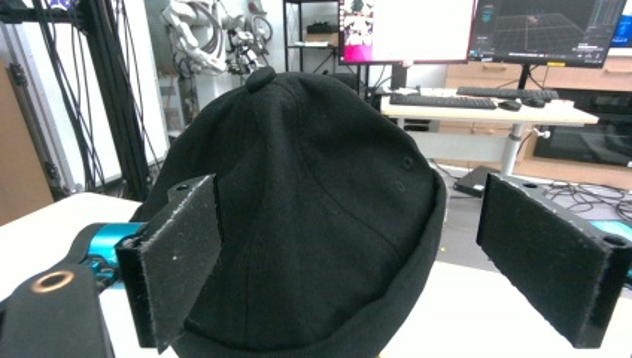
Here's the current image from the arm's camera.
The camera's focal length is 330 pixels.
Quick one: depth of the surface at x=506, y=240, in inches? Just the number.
3.5
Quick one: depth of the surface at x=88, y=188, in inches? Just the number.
48.1
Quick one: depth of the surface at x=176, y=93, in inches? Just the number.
110.6
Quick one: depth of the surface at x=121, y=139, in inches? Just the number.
51.2
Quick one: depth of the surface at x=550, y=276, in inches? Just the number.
2.9
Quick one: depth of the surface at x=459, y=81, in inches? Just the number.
88.0
